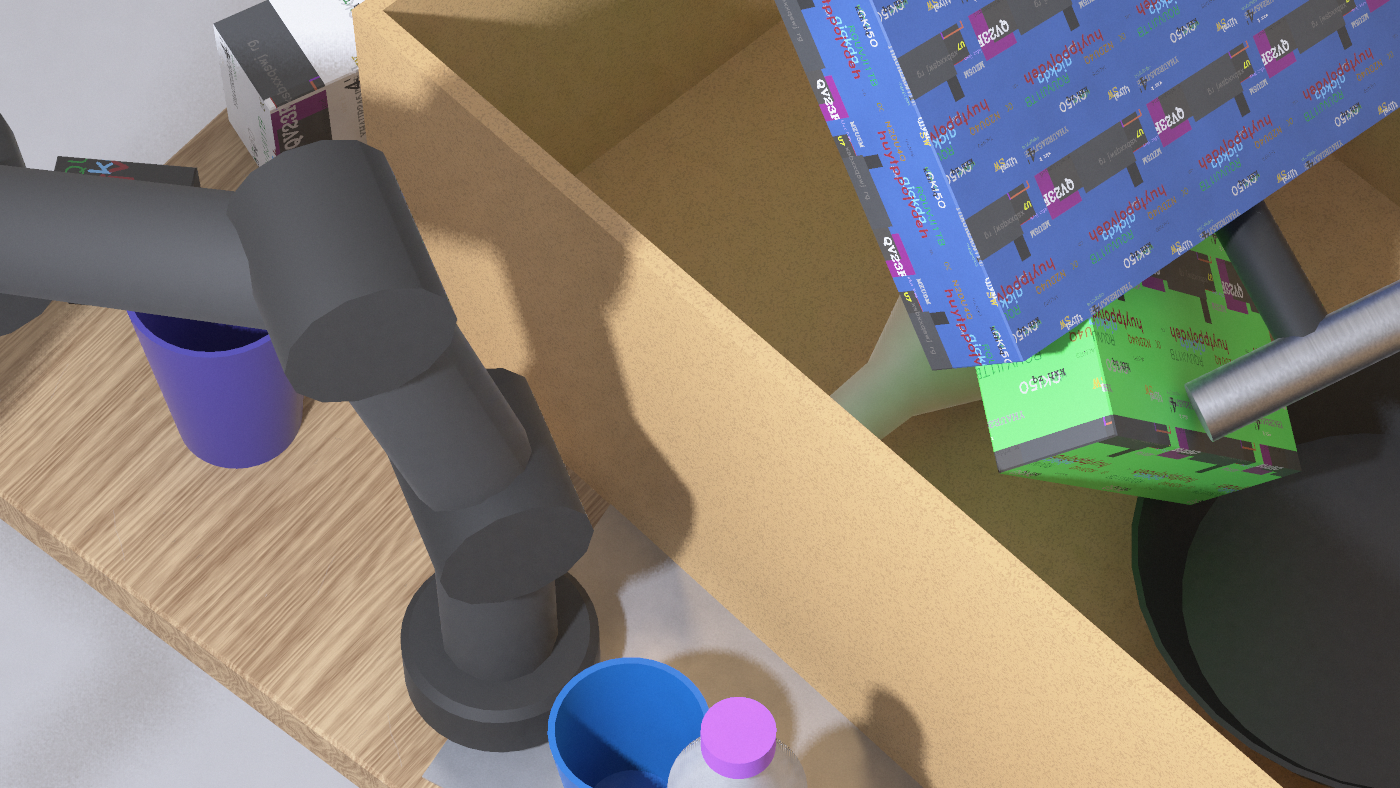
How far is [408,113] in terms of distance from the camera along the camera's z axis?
169.9 centimetres

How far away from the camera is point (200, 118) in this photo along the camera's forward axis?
3.00 metres

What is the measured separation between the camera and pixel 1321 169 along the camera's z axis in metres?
1.90

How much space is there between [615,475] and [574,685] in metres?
0.15

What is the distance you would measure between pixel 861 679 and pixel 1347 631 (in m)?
0.23

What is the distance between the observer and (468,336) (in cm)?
180.7

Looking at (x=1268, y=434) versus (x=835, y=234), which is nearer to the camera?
(x=1268, y=434)

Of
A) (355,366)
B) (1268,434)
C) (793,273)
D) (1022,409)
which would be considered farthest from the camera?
(793,273)

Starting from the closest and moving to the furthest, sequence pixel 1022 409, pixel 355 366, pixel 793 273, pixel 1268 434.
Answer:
pixel 355 366, pixel 1022 409, pixel 1268 434, pixel 793 273

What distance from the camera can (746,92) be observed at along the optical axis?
6.321ft

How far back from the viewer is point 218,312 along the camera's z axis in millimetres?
1472

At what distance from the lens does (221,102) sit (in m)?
3.01

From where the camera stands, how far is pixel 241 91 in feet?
6.12

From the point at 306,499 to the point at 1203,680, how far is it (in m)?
0.42

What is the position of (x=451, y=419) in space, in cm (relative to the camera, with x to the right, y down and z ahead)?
(-9.7, 1.0, 152.3)

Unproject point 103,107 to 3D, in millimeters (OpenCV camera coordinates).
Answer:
(-460, -221, 3011)

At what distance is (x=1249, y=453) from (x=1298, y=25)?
185mm

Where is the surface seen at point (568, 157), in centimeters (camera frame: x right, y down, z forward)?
(-6.3, -11.4, 188.2)

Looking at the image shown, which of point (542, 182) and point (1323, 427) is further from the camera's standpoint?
point (1323, 427)

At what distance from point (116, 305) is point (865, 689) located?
0.39m

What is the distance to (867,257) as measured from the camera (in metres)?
1.87

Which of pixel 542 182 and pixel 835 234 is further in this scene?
pixel 835 234

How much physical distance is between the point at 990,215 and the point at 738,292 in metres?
0.32
